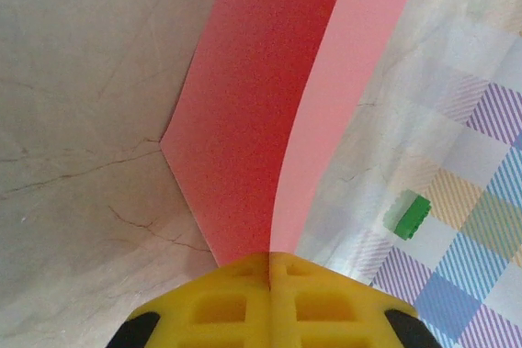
I need to know whether the paper at [262, 97] is less than 74 millimetres from the hand's fingertips.
Yep

